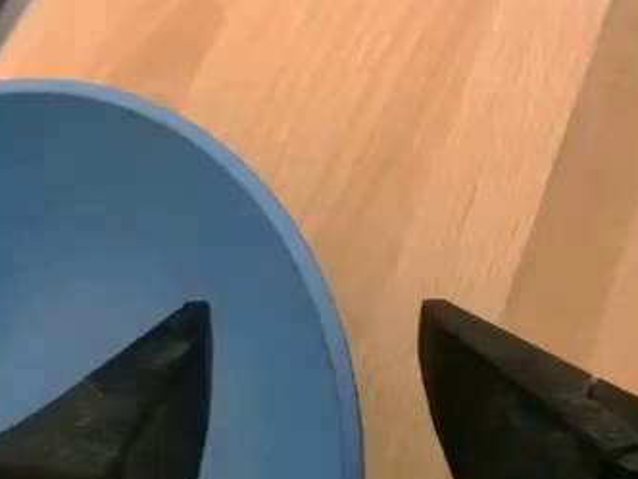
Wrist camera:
Compare the depth of the point at <540, 31> and the point at <596, 354>; which is closer to the camera?
=> the point at <540, 31>
Say how much deeper the point at <569, 235> sits than the point at <623, 439>.
=> approximately 25.2 cm
Can you tell me which is farther away, the point at <512, 379> or the point at <539, 151>?
=> the point at <539, 151>
depth of the point at <533, 364>
=> approximately 8.3 cm
What is the Euclidean distance between the point at <533, 364> and the point at <512, 379>?
=> approximately 0.6 cm
